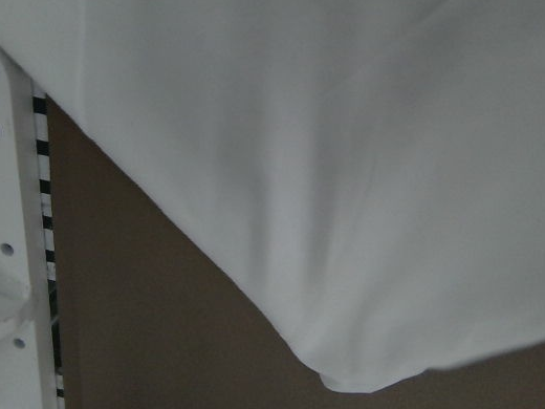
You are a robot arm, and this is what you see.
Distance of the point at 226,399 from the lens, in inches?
10.3

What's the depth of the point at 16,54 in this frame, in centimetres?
19.1

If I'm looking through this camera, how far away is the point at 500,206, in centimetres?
19.2

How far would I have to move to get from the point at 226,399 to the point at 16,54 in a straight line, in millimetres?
196

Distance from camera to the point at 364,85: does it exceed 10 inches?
nope

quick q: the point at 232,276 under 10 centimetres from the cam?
nope

